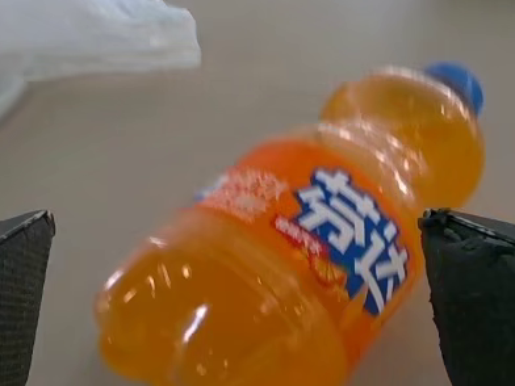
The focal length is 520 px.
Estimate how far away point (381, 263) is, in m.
0.125
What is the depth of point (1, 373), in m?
0.076
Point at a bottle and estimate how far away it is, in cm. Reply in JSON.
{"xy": [246, 310], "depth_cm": 11.0}
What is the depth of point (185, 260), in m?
0.119
